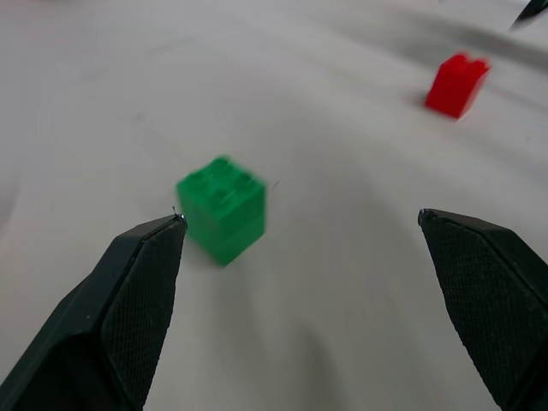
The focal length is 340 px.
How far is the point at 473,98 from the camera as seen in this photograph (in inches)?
11.47

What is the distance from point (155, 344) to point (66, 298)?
0.02 m

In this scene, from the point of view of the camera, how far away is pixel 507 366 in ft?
0.21

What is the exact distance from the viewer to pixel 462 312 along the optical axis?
7.9cm

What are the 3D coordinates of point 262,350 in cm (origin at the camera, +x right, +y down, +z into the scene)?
(-0.5, 6.1, 14.3)

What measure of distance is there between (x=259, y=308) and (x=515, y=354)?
0.11 m

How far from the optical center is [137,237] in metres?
0.07

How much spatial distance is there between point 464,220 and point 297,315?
9.3cm

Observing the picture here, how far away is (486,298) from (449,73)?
0.808 feet

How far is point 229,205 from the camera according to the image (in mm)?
159

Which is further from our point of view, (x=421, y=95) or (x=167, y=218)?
(x=421, y=95)

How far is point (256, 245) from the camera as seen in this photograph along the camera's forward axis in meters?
0.19

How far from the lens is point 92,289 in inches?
2.43

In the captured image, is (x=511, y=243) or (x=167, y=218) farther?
(x=167, y=218)

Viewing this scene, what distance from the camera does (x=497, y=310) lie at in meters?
0.07

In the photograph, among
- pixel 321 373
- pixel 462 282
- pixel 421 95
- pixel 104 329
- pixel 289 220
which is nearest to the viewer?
pixel 104 329

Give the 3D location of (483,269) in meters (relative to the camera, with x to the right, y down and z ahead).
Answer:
(0.045, 0.013, 0.072)

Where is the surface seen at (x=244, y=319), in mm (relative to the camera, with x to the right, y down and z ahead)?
(-13, 51, 153)

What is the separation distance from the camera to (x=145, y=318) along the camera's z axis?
6.9cm

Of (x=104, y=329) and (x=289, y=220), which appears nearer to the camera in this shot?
(x=104, y=329)

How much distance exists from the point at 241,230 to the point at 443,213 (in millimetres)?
102

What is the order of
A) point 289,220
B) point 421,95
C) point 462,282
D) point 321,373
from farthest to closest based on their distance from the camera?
point 421,95, point 289,220, point 321,373, point 462,282
